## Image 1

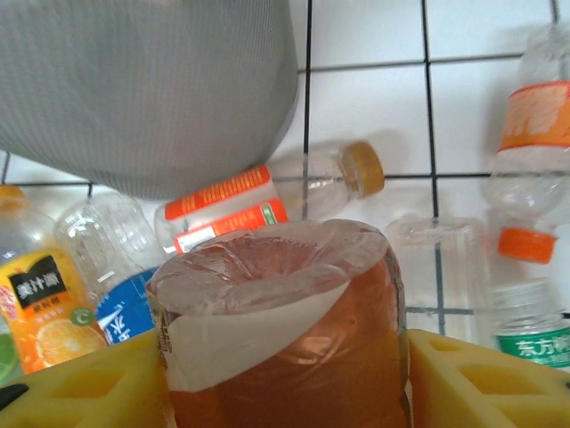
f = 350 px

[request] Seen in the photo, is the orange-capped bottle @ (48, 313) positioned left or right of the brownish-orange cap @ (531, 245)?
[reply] Left.
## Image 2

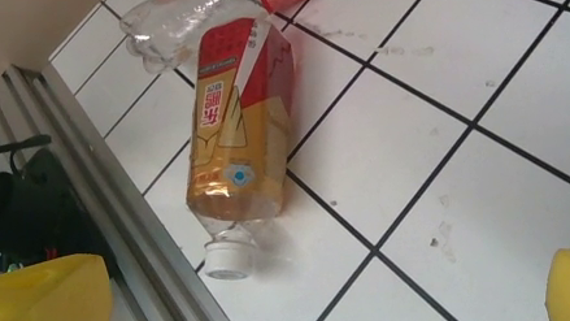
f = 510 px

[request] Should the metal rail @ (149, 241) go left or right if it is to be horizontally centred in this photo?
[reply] Right.
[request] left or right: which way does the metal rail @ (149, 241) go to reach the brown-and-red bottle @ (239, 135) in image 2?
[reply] Right.
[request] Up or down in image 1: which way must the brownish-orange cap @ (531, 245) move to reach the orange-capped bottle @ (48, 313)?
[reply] Down.
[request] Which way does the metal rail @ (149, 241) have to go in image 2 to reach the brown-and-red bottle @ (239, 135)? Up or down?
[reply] Up.
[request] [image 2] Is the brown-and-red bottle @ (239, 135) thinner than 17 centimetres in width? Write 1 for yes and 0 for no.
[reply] 1
